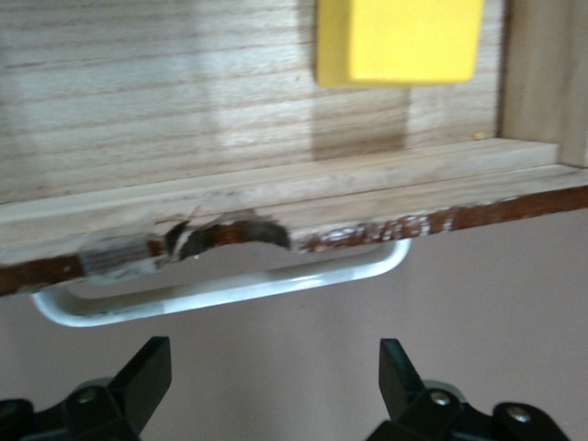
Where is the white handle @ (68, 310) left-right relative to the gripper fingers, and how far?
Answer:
Left 0.085 m.
